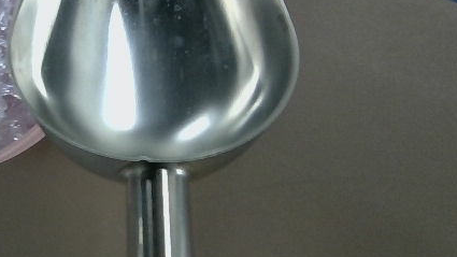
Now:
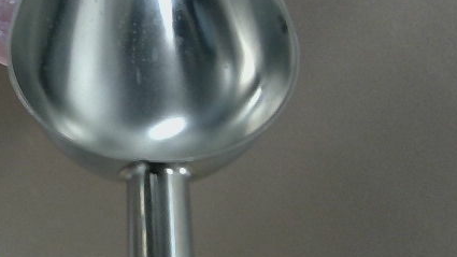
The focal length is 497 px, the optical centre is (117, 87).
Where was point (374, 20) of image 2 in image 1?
hidden
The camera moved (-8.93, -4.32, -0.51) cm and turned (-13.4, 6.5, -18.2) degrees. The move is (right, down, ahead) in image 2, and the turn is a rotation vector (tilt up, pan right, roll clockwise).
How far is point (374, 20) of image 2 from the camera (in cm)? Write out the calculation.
Match in image 1: hidden, so can't triangulate
Depth by eye ≈ 36.6 cm
